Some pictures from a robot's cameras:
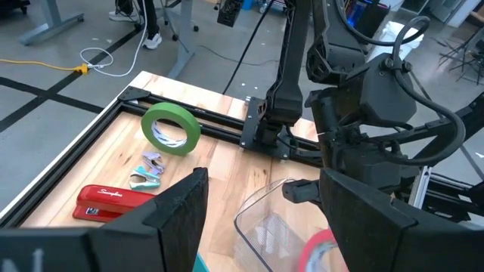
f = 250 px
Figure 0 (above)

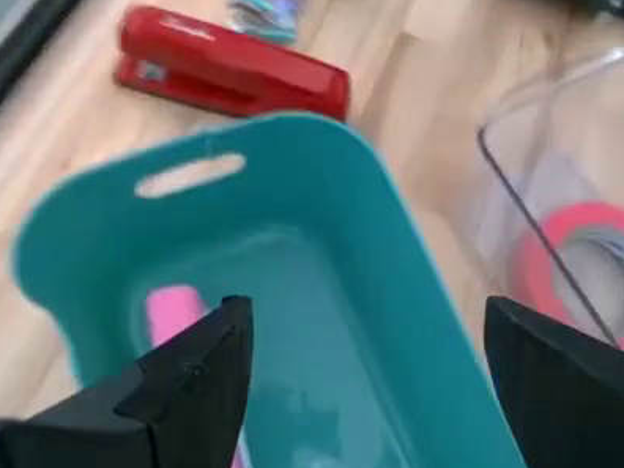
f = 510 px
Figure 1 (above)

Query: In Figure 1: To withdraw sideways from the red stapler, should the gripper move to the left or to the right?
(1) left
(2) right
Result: (2) right
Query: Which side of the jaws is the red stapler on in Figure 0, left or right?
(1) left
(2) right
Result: (1) left
